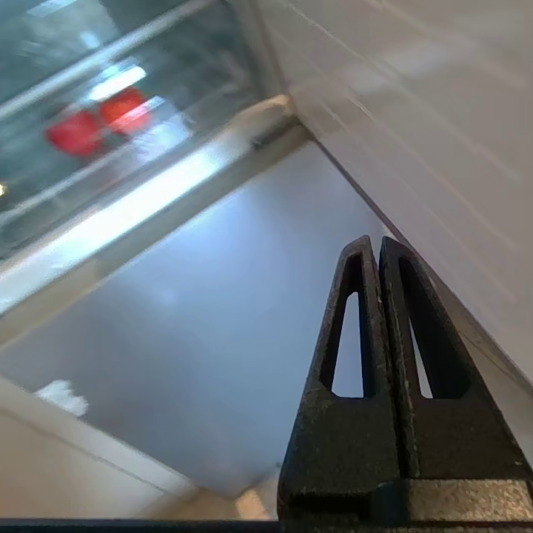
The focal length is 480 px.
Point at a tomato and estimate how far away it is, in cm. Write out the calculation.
Position in the image: (125, 113)
Edges: (107, 124), (146, 101)
Size in pixels = √((146 − 107)² + (124 − 101)²) = 45 px
Actual size ≈ 6.2 cm
Distance from the camera = focal length × actual size / size in pixels = 480 × 6.2 / 45 = 66.1 cm
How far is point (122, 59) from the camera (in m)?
0.62
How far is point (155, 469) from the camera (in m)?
1.08
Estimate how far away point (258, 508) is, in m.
1.17
